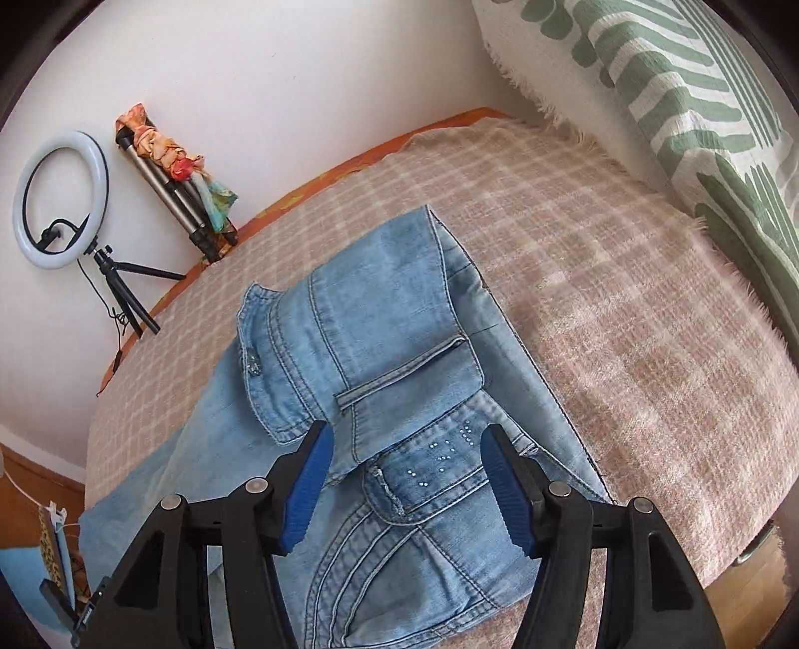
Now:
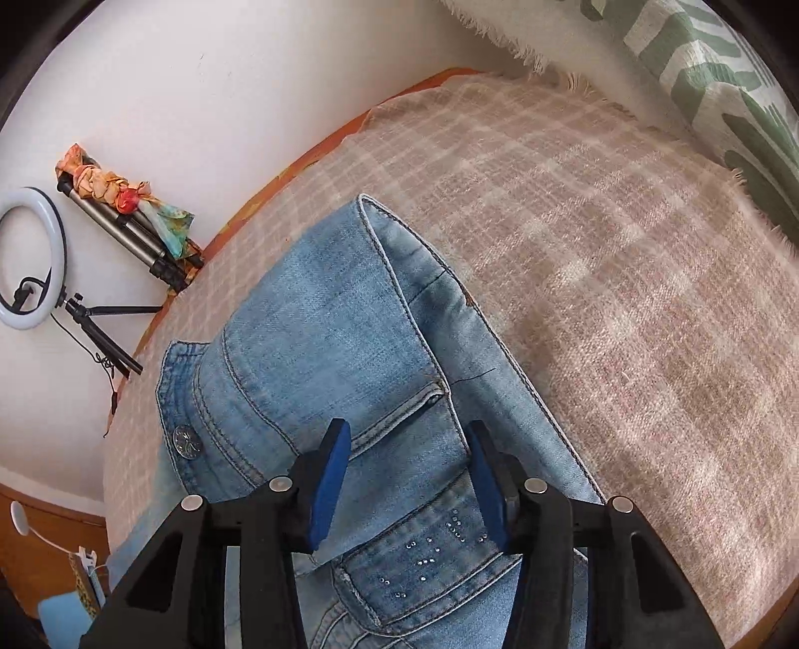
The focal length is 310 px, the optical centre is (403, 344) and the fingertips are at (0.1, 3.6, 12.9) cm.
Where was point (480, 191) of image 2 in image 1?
[496, 217]
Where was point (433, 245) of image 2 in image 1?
[464, 246]
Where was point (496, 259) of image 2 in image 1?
[502, 265]
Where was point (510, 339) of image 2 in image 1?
[508, 316]
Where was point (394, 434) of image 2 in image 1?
[429, 364]
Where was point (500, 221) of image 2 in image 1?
[508, 240]
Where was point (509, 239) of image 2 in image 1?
[513, 253]
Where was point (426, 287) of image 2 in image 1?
[456, 273]
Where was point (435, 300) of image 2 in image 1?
[461, 282]
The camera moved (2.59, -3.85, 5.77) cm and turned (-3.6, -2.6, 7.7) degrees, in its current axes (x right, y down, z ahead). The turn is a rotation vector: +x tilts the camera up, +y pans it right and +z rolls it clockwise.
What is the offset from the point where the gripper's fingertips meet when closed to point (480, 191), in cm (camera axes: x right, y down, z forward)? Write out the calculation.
Match in image 1: (496, 217)
Lens distortion: too large to triangulate
Depth by eye ≈ 18.0 cm
Right of the camera ≈ 5.0 cm
Down from the camera ≈ -9.9 cm
Offset = (right, down, depth) - fingertips = (5.0, -9.9, 18.0) - (0.1, 3.6, 12.9) = (4.9, -13.5, 5.1) cm
Between the fingers? no
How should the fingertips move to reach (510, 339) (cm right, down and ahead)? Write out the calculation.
Match in image 1: (508, 316)
Lens distortion: small
Without the rotation = (508, 316) rotated by (3.6, 2.6, -7.7) degrees = (519, 280)
Disparity in y = 280 - 339 = -59 px
Pixels from centre = 280 - 344 = -64 px
Depth = (focal length × move down - pixels from centre × move ahead) / disparity = (310 × (-3.85) - (-64) × 5.77) / (-59) = (-1193.5 - (-369.28)) / (-59) = -824.22 / (-59) = 14.0 cm
Right of the camera ≈ 5.0 cm
Down from the camera ≈ -0.2 cm
Offset = (right, down, depth) - fingertips = (5.0, -0.2, 14.0) - (0.1, 3.6, 12.9) = (4.9, -3.8, 1.1) cm
Between the fingers? no
